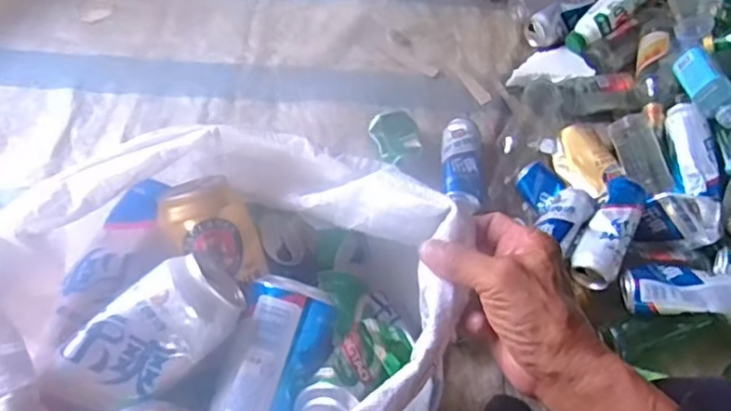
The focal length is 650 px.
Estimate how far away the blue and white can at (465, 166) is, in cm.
106.3
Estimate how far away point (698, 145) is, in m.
0.992
